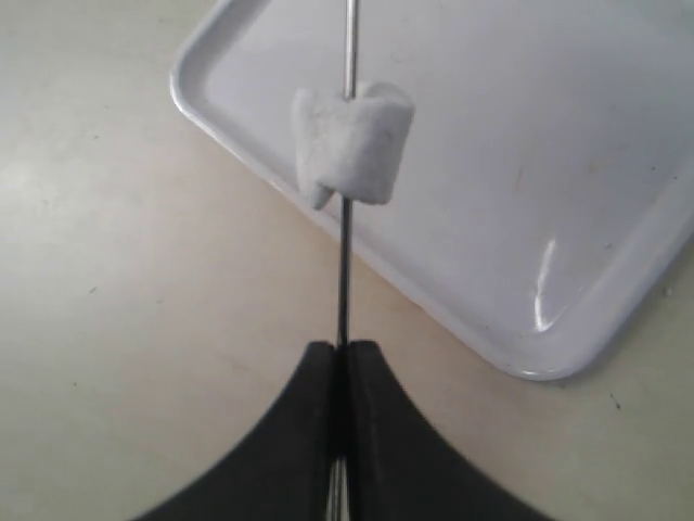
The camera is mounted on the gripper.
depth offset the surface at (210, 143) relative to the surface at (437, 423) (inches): 2.1
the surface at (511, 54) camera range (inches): 10.6
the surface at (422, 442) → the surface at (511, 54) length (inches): 9.4
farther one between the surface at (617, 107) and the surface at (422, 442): surface at (617, 107)
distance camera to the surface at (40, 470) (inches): 10.8
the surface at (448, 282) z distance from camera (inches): 9.9
